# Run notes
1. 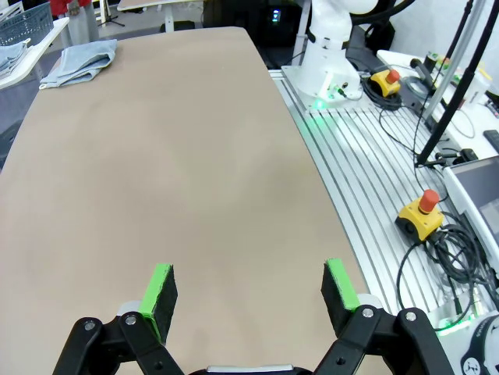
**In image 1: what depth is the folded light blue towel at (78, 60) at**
around 60.5 cm

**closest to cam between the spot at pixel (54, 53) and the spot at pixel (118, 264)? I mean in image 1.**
the spot at pixel (118, 264)

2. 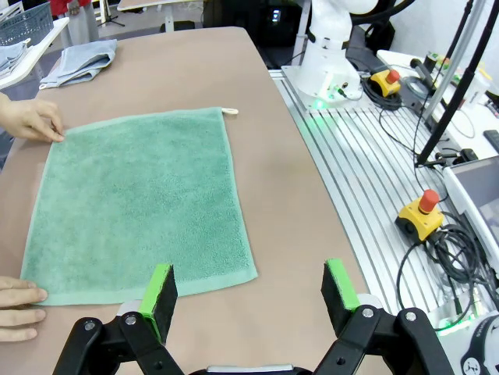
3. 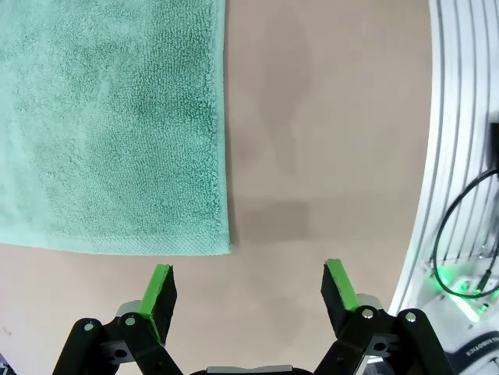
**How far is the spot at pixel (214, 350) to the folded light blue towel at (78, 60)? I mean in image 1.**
around 74.9 cm

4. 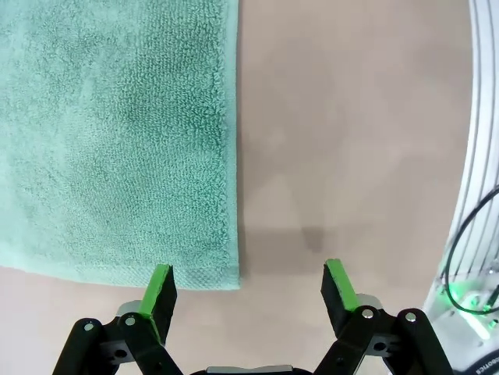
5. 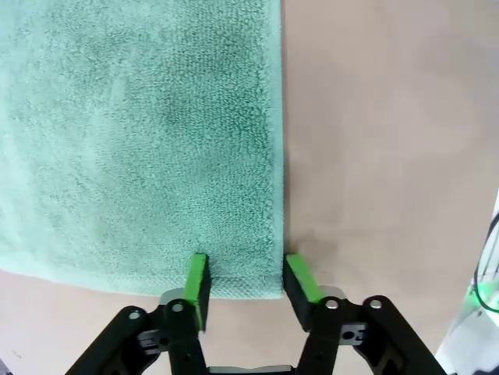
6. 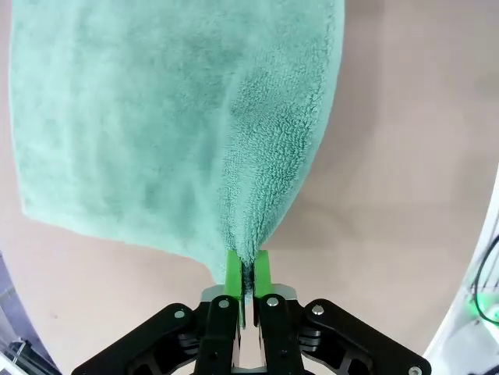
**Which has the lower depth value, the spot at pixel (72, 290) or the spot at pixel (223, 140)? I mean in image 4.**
the spot at pixel (223, 140)

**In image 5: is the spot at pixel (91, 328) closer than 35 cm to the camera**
yes

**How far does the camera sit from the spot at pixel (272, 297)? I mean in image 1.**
around 32.5 cm

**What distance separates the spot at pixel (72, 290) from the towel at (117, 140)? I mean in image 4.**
around 12.3 cm

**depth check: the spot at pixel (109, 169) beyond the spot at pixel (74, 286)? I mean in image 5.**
no

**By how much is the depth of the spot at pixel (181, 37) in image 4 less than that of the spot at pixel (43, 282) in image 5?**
6.0 cm

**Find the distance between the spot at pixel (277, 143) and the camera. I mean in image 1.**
around 47.6 cm

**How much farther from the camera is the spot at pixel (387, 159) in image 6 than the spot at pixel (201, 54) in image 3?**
2.4 cm

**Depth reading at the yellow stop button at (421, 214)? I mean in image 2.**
around 50.0 cm

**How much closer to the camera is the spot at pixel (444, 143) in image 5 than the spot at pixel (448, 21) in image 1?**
152.1 cm

